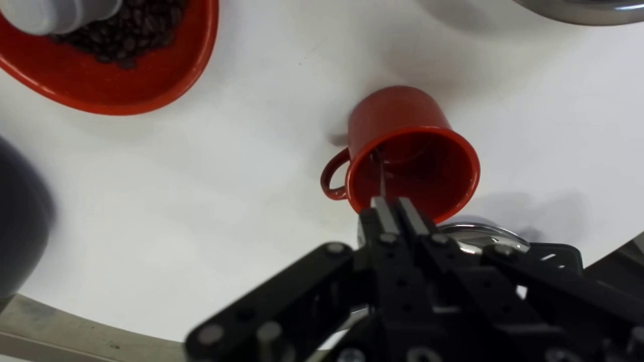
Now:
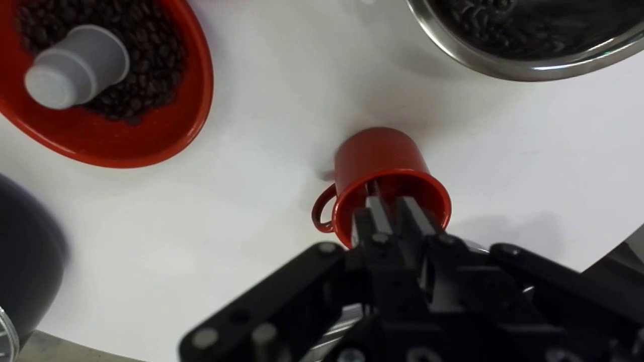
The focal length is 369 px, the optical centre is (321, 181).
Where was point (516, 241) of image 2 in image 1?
[535, 222]
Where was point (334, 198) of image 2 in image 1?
[346, 163]
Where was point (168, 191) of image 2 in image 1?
[164, 149]
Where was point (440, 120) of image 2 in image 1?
[469, 81]
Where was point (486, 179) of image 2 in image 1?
[512, 152]
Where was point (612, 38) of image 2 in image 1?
out of view
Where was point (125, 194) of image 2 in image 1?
[116, 151]
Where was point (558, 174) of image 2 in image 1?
[591, 150]
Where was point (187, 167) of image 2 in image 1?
[185, 123]
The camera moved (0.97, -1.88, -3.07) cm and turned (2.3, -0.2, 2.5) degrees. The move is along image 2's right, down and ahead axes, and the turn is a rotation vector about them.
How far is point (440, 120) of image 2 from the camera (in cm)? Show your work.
Same point in image 1: (469, 81)
Lens distortion: small
With the camera's turn undone = (469, 81) rotated by (-2.3, 0.2, -2.5) degrees = (465, 90)
Parallax in y = 90 − 120 = -30 px
Pixels from centre = 90 − 181 = -91 px
Depth = (focal length × move down − pixels from centre × move ahead) ÷ parallax = (369 × (-1.88) − (-91) × (-3.07)) ÷ (-30) = (-693.72 − 279.37) ÷ (-30) = -973.09 ÷ (-30) = 32.4 cm
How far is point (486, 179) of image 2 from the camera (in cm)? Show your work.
Same point in image 1: (512, 152)
Lens distortion: small
With the camera's turn undone = (512, 152) rotated by (-2.3, 0.2, -2.5) degrees = (512, 159)
Parallax in x = 512 − 486 = 26 px
Pixels from centre = 512 − 321 = 191 px
Depth = (focal length × move right − pixels from centre × move ahead) ÷ parallax = (369 × 0.97 − 191 × (-3.07)) ÷ 26 = (357.93 − (-586.37)) ÷ 26 = 944.3 ÷ 26 = 36.3 cm
